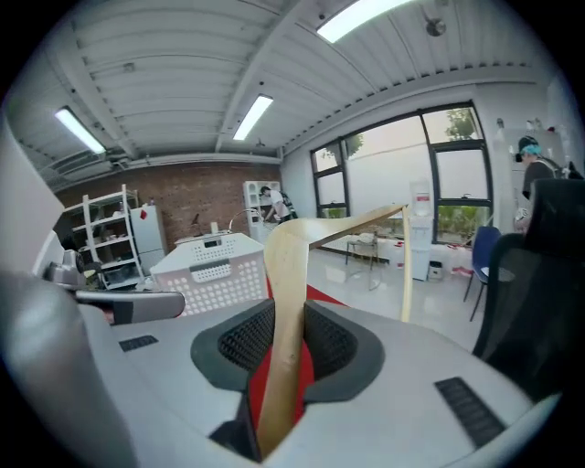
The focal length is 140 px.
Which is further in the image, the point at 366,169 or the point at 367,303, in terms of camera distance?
the point at 366,169

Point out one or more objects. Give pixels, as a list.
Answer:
- wooden hanger [292,256]

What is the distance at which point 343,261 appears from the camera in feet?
8.699

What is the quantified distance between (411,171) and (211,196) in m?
4.374

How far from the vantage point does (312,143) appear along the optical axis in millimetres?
3054

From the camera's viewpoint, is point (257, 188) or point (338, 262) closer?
point (338, 262)

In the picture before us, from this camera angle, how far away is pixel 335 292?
175.6cm

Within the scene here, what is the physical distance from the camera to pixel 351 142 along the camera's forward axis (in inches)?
98.64

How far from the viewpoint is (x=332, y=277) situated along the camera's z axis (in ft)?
7.117

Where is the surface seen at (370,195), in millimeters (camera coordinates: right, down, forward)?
(1607, -805, 2511)

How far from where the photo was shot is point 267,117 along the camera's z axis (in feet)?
7.248

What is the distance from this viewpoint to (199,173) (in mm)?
2959

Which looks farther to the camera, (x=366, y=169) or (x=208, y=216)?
(x=208, y=216)

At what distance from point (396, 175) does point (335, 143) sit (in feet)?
5.124

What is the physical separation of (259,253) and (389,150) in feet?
9.727

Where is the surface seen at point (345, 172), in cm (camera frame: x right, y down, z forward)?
(121.9, -140.1, 280.6)

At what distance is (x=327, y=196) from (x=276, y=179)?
1781 mm

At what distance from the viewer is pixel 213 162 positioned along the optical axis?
3104 mm
